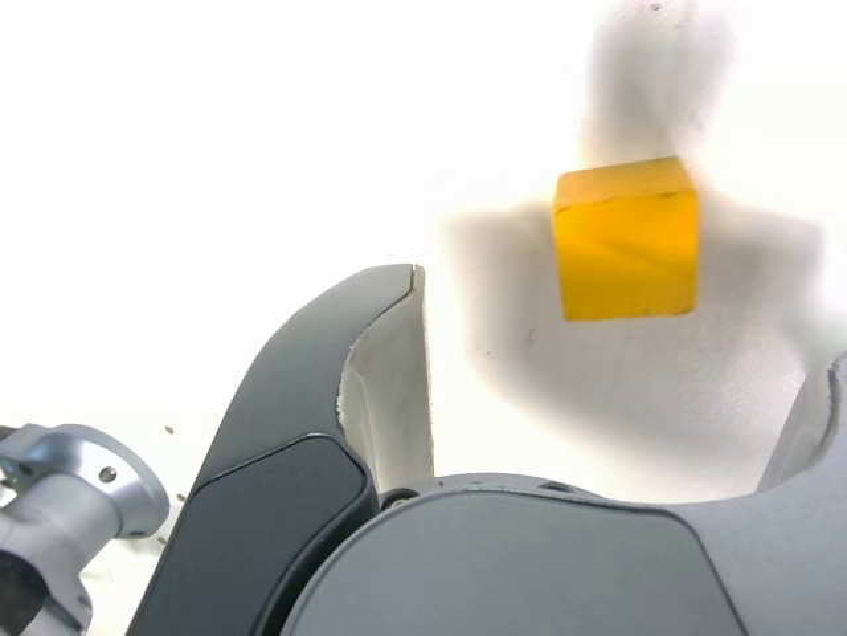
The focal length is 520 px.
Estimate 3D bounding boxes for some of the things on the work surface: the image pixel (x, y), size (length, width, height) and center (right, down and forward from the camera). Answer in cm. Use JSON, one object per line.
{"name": "yellow cube", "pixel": [626, 235], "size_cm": [4.2, 4.0, 3.9], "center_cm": [6.7, -2.8, 17.5]}

